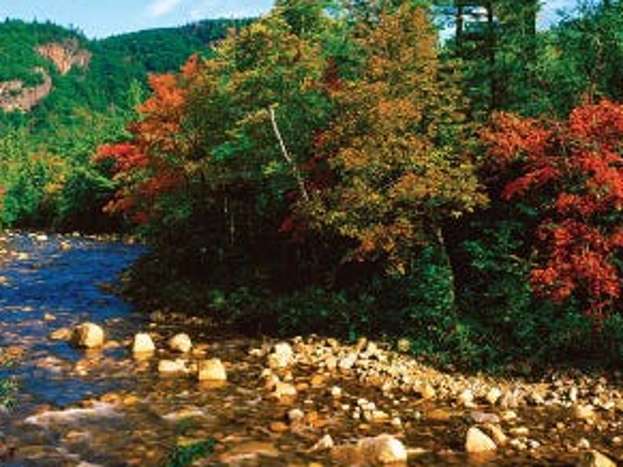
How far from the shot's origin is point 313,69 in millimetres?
23101

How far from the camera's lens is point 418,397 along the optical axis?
17.1 metres

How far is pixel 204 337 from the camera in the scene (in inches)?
900

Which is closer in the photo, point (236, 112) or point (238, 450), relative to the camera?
point (238, 450)

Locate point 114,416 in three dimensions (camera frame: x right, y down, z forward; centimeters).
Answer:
(-377, 349, 1547)

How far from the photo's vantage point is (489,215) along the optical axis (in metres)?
22.1

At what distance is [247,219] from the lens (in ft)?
94.5

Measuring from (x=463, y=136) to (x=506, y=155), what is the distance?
2317 millimetres

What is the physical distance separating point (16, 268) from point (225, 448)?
26898 millimetres

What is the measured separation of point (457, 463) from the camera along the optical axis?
13354mm

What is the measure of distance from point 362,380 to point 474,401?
261 centimetres

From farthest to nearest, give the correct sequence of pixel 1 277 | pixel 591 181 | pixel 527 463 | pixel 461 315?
pixel 1 277 → pixel 461 315 → pixel 591 181 → pixel 527 463

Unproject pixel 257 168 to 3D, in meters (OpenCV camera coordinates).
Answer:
(-1.61, -1.93, 24.08)

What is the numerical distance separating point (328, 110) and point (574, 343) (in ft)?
28.0

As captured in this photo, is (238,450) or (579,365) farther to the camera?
(579,365)

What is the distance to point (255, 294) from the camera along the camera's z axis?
26.0 meters

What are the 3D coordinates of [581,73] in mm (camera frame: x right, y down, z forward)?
(7155, -4263, 22303)

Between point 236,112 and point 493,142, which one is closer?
point 493,142

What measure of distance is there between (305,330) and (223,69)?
31.5 feet

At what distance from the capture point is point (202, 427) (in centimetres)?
1497

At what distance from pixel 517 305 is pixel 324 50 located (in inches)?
469

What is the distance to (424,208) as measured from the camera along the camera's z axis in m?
19.8

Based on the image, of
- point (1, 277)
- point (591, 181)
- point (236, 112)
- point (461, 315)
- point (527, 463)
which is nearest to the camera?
point (527, 463)
